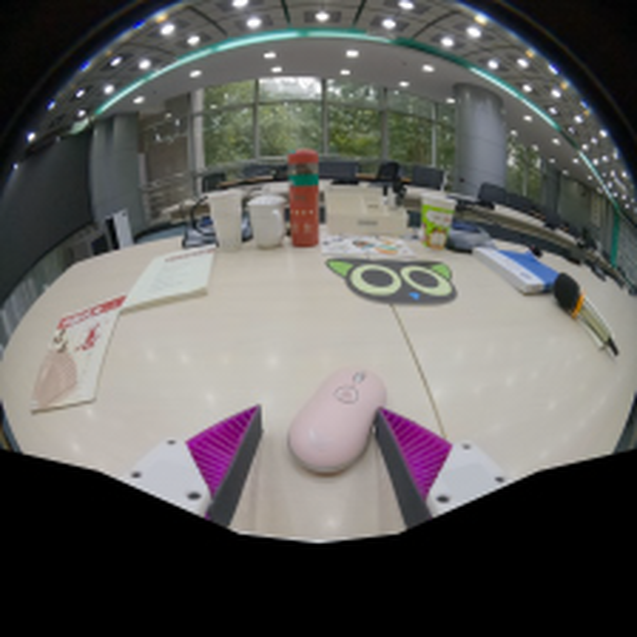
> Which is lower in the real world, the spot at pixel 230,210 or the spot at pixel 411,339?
spot at pixel 411,339
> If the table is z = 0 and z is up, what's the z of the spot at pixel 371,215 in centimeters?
5.5
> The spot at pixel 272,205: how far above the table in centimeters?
10.3
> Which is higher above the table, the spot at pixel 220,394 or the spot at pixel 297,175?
spot at pixel 297,175
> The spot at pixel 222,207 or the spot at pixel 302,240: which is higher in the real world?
spot at pixel 222,207
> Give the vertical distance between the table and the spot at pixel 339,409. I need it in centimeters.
3.8
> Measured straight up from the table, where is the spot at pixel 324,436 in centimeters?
3.7
